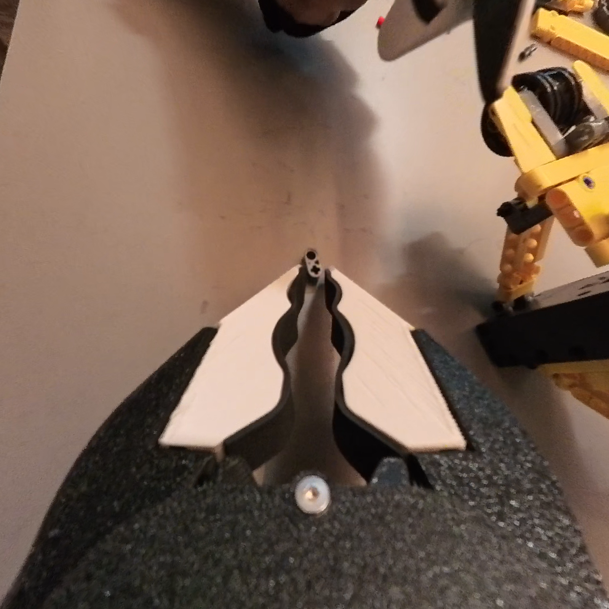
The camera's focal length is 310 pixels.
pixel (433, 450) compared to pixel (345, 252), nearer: pixel (433, 450)
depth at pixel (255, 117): 17.7 cm
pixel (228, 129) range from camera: 17.3 cm
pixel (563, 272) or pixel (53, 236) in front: pixel (53, 236)
